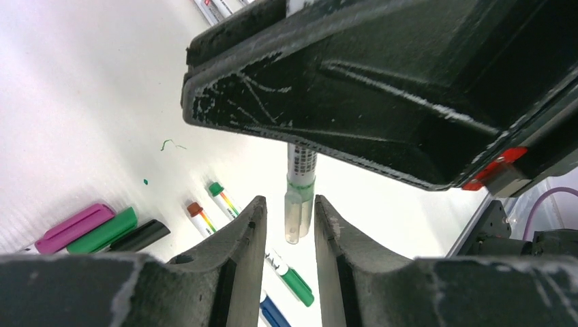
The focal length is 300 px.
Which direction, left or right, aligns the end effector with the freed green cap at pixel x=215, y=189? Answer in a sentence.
Relative to the gripper, the freed green cap at pixel x=215, y=189 is on the left.
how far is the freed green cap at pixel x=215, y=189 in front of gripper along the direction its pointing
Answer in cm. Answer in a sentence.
The axial distance from the jaws to the freed green cap at pixel x=215, y=189 is 5.2 centimeters.
